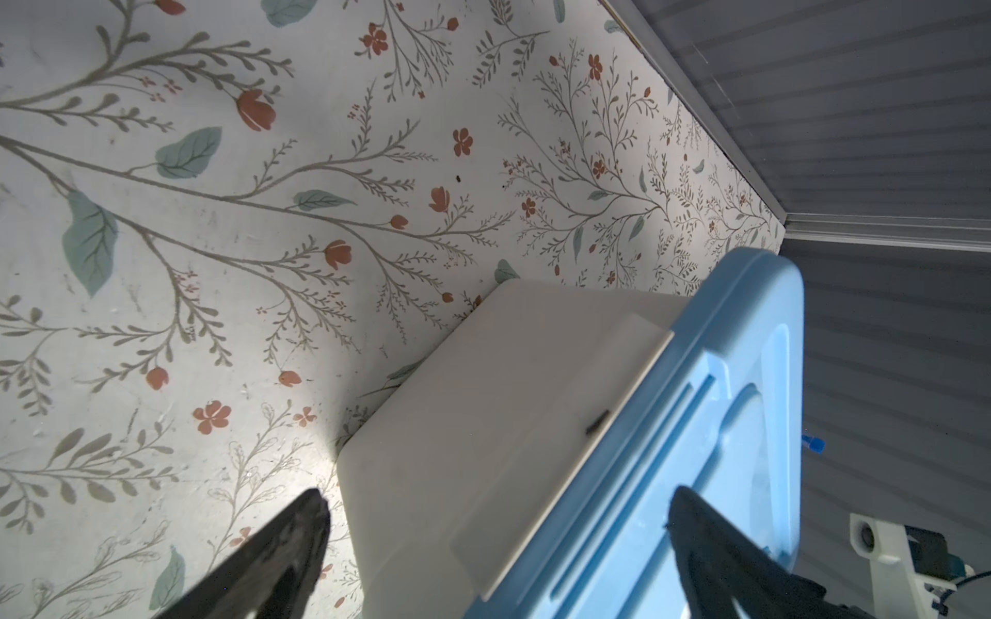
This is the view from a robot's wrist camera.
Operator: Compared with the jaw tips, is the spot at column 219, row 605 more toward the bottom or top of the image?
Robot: Bottom.
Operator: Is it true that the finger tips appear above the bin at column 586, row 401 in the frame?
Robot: No.
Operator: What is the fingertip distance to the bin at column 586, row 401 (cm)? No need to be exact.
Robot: 5 cm.
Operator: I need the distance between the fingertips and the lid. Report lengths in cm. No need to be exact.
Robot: 9 cm.
